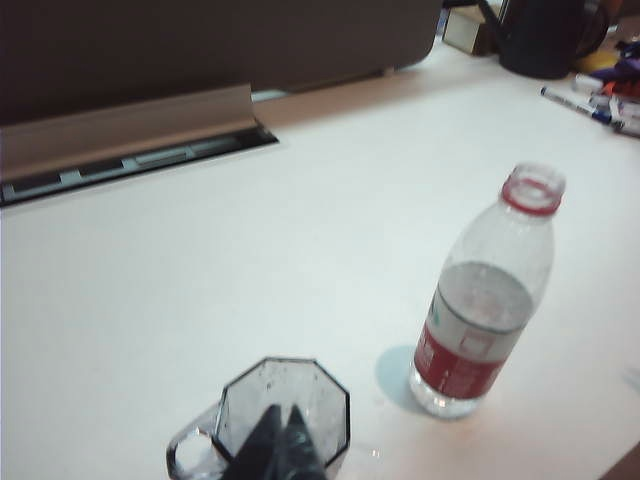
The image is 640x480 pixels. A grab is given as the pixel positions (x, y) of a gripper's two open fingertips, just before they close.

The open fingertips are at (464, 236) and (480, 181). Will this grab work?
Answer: No

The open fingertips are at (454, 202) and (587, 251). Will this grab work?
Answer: Yes

